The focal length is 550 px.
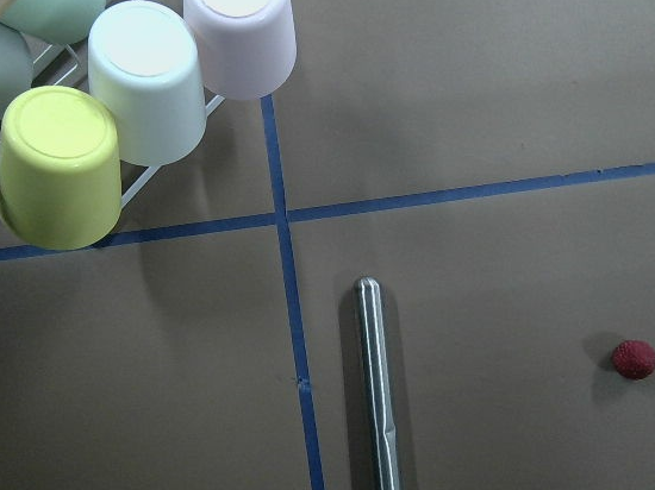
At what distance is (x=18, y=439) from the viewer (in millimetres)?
422

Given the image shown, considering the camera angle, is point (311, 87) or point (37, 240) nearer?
point (37, 240)

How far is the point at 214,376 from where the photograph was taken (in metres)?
0.432

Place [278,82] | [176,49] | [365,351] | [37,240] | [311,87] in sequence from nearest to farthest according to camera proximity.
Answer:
[176,49] < [37,240] < [278,82] < [365,351] < [311,87]

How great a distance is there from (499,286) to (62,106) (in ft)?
1.103

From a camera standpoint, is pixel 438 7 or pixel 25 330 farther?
pixel 438 7

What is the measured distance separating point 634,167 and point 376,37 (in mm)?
238

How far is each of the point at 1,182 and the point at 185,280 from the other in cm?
15.8

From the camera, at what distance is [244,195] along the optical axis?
448 mm

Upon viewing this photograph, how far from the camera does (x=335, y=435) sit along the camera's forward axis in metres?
0.431

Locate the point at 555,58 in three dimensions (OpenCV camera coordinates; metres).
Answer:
(0.191, -0.156, 0.468)

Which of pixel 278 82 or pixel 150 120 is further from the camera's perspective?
pixel 278 82

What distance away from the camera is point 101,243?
440mm

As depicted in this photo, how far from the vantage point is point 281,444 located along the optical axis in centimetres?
42.9

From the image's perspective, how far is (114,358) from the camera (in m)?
0.431

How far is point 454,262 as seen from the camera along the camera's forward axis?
44.8 centimetres

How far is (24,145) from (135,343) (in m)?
0.195

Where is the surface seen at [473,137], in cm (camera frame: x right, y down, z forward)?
(12.0, -8.9, 45.9)

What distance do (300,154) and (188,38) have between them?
161 millimetres

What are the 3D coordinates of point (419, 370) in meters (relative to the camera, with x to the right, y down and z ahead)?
(0.073, 0.100, 0.438)

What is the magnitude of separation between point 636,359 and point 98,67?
0.422 m

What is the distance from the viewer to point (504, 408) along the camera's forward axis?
438 mm

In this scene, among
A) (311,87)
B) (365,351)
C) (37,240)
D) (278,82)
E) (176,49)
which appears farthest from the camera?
(311,87)
